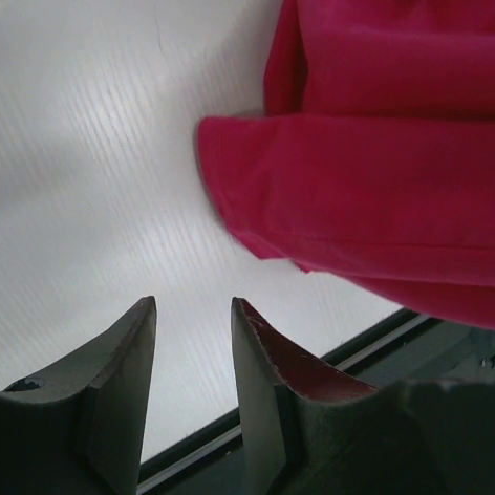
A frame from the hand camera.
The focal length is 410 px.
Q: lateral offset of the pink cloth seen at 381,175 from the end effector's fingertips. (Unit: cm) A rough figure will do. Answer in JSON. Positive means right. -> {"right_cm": 8}
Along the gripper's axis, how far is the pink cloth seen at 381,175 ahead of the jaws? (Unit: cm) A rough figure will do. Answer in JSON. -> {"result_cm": 5}
